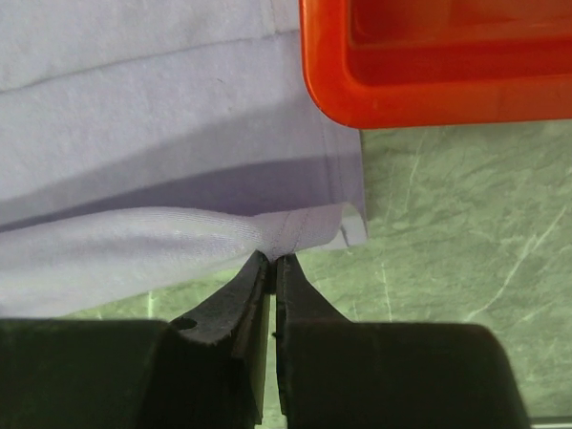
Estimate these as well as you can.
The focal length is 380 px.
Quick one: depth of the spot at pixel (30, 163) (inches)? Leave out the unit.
8.7
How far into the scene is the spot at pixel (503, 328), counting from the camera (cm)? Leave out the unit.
25.9
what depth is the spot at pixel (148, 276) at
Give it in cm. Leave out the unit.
23.7
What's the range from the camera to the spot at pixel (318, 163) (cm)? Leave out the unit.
21.0
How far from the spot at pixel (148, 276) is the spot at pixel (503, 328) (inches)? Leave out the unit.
9.5
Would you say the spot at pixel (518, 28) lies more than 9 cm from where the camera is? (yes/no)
Yes.
